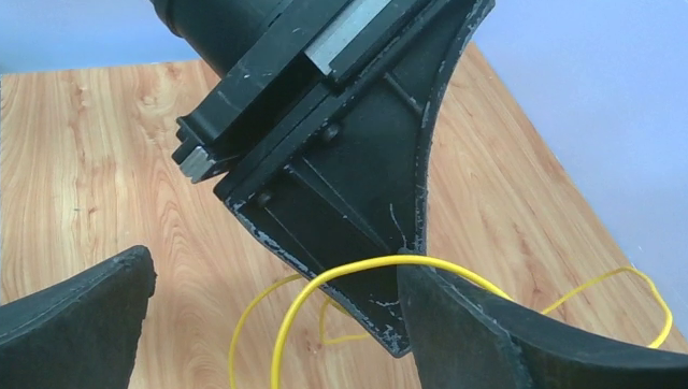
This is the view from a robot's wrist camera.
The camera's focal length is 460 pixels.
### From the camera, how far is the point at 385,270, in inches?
6.0

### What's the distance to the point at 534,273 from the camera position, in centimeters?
56.5

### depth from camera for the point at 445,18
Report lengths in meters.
0.124

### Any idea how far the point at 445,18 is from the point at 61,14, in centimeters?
58.5

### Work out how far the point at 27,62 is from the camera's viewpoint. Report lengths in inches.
22.5

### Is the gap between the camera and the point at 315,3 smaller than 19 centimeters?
Yes

